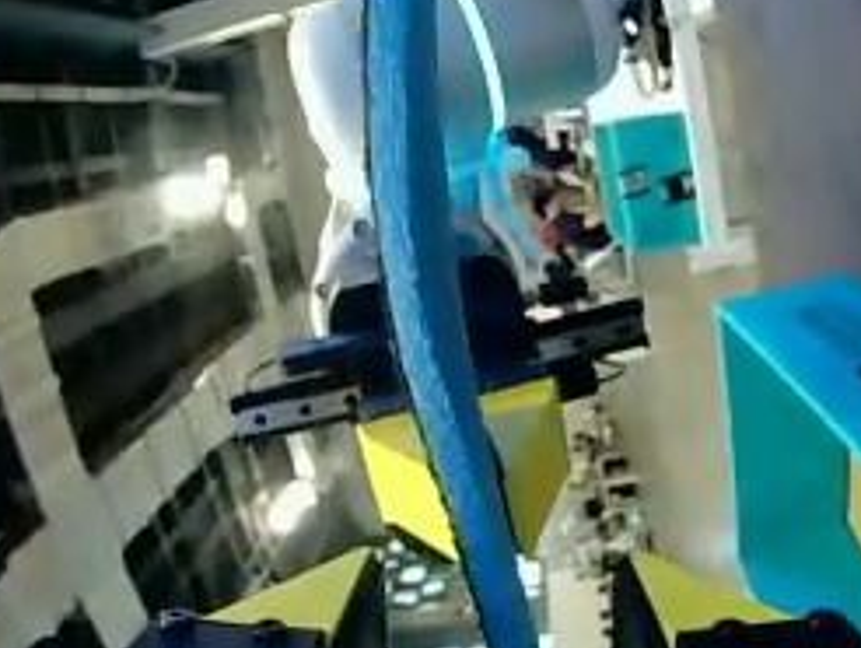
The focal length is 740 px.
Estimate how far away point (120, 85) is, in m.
5.93
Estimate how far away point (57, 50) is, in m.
5.01
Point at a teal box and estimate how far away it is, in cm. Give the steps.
Position in the image: (645, 176)
Edge pixels: (638, 117), (656, 249)
Apparent size = √((656 - 638)² + (249 - 117)²) = 133 px
True size ≈ 27.6 cm
Depth = focal length · true size / apparent size = 740 · 27.6 / 133 = 153.6 cm
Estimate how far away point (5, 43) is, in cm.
445.0
